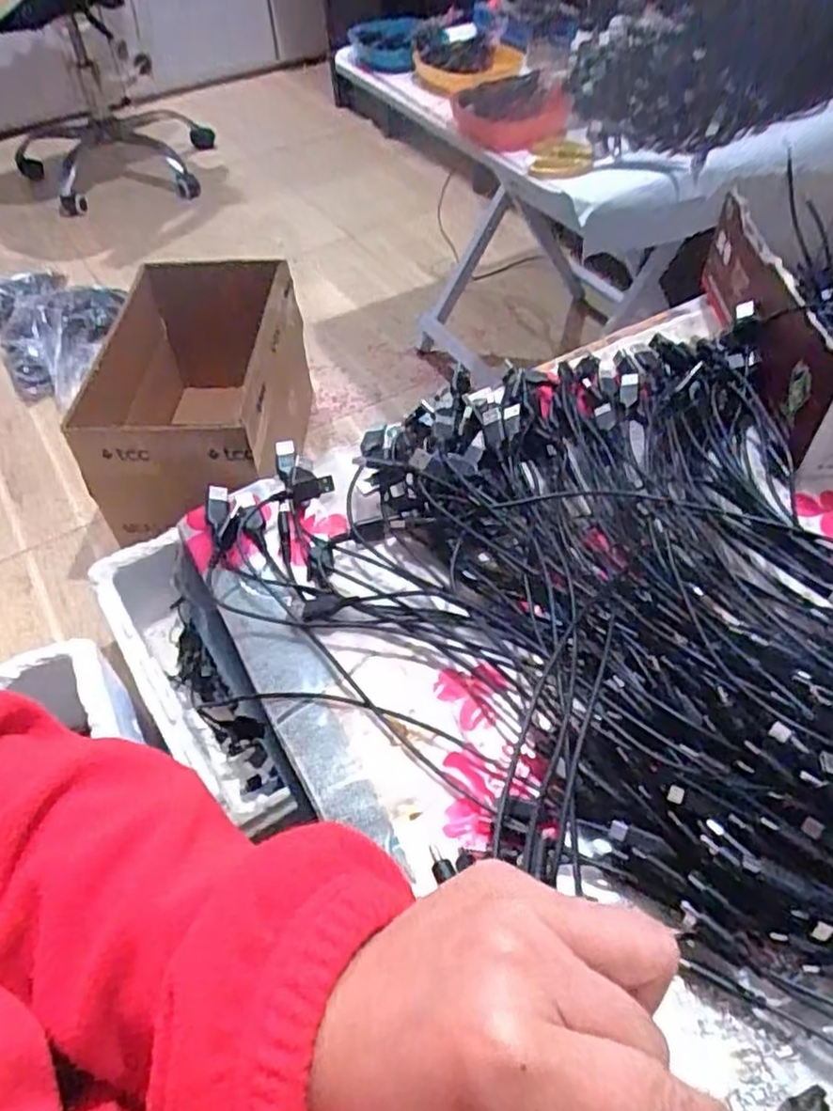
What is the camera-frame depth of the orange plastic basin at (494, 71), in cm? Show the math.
Edge pixels: (415, 75), (523, 65)
True size across the view: about 15.1 cm
Size in the image = sqrt((523 - 415)^2 + (75 - 65)^2) = 108 px
Focal length: about 730 px
Depth = focal length * true size / size in the image = 730 * 15.1 / 108 = 102.1 cm
